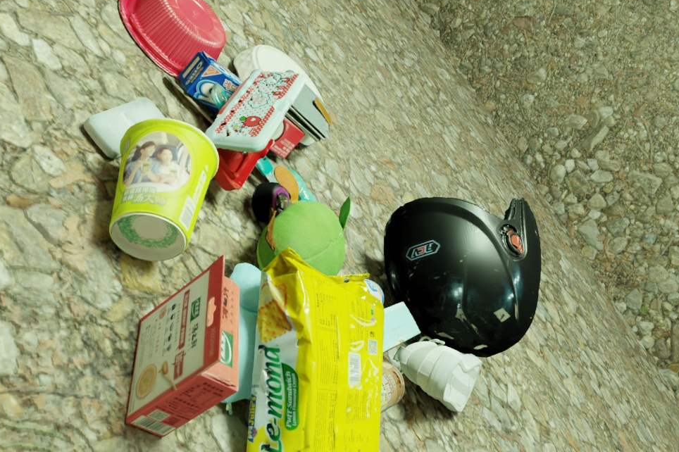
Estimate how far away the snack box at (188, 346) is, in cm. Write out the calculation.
Opposite edges: (222, 256), (127, 424)
Physical span ≈ 17.0 cm
Span in the image = sqrt((222 - 127)^2 + (424 - 256)^2) = 193 px
Focal length ≈ 650 px
Distance = focal length * physical span / span in the image = 650 * 17.0 / 193 = 57.3 cm
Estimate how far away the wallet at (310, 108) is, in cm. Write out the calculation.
Opposite edges: (294, 100), (328, 136)
Physical span ≈ 8.1 cm
Span in the image = sqrt((328 - 294)^2 + (136 - 100)^2) = 50 px
Distance = focal length * physical span / span in the image = 650 * 8.1 / 50 = 105.3 cm
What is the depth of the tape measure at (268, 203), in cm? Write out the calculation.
Opposite edges: (267, 182), (267, 223)
Physical span ≈ 5.7 cm
Span in the image = 223 - 182 = 41 px
Distance = focal length * physical span / span in the image = 650 * 5.7 / 41 = 90.4 cm
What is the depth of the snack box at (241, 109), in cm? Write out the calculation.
Opposite edges: (178, 76), (294, 102)
Physical span ≈ 18.0 cm
Span in the image = sqrt((294 - 178)^2 + (102 - 76)^2) = 119 px
Distance = focal length * physical span / span in the image = 650 * 18.0 / 119 = 98.3 cm
